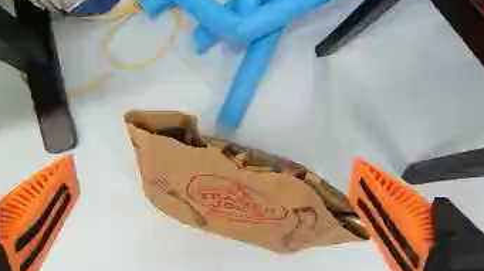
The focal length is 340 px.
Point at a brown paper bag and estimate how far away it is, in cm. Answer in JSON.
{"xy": [232, 190], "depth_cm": 54.7}
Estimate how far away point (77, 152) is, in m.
0.771
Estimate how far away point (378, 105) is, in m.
0.815
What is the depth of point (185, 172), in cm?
52.7
